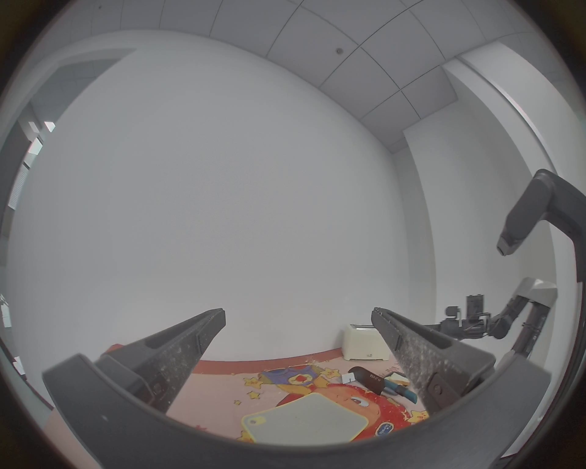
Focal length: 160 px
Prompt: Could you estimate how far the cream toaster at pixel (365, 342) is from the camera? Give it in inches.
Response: Roughly 25in from the viewpoint.

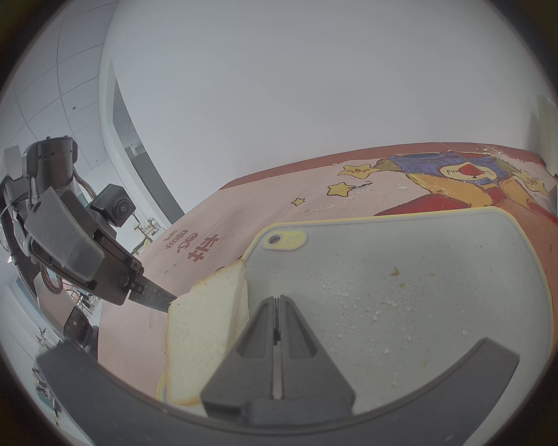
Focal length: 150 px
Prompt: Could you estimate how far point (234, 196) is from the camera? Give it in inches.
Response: Roughly 15in from the viewpoint.

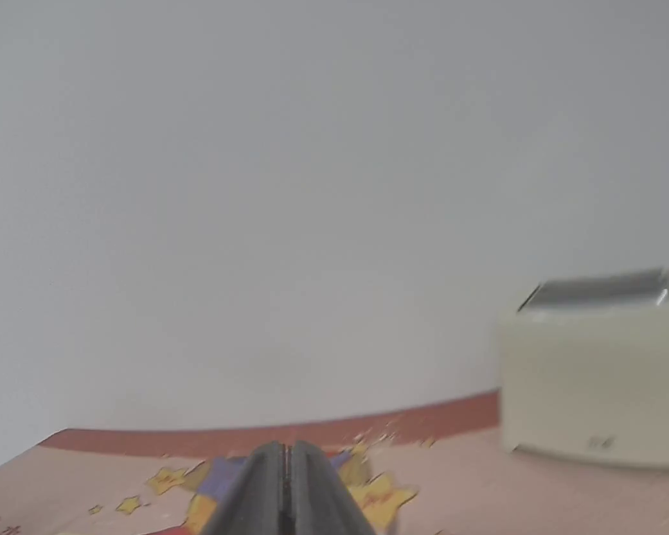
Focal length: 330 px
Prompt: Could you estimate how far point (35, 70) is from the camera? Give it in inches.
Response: Roughly 22in from the viewpoint.

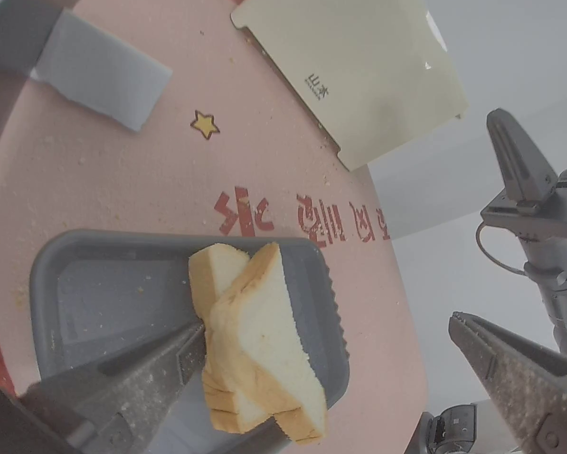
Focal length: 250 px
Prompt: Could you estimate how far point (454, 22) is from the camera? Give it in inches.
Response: Roughly 12in from the viewpoint.

